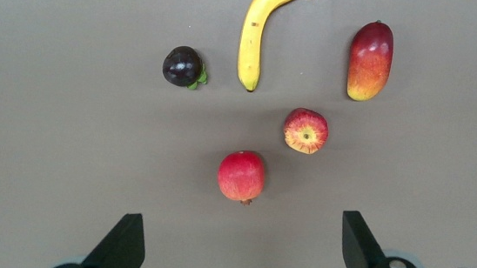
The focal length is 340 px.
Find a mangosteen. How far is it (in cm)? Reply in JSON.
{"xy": [183, 66], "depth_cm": 50.4}
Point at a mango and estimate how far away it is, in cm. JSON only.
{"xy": [369, 60], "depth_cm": 49.0}
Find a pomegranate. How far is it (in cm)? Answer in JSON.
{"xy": [241, 176], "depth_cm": 52.0}
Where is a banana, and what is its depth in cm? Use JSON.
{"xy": [259, 27], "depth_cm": 50.6}
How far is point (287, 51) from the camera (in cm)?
54.8
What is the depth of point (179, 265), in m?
0.628
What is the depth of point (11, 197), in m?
0.612
